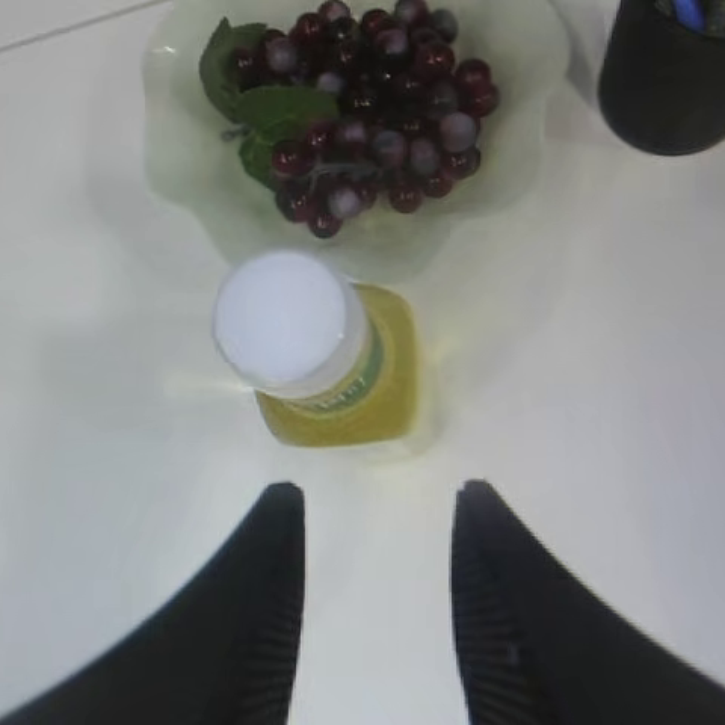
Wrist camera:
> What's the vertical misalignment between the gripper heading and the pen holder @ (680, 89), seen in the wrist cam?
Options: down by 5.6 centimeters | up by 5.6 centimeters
up by 5.6 centimeters
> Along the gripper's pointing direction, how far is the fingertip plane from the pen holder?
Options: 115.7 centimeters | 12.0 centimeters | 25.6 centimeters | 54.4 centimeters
25.6 centimeters
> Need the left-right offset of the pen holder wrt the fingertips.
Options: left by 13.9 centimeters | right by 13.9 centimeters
right by 13.9 centimeters
